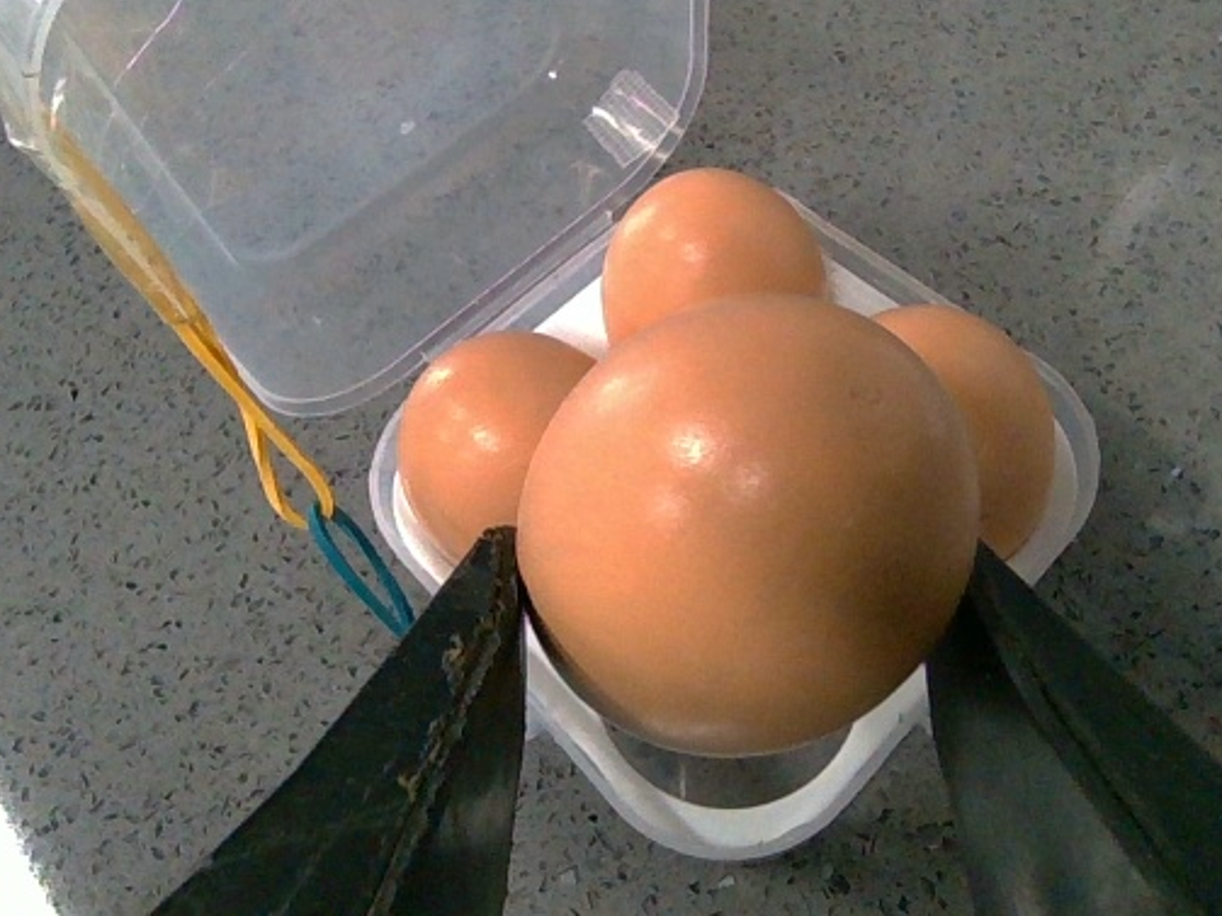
<question>Would the egg at column 749, row 509 make it through a 3cm-wide passage?
[A] Yes
[B] No</question>
<answer>B</answer>
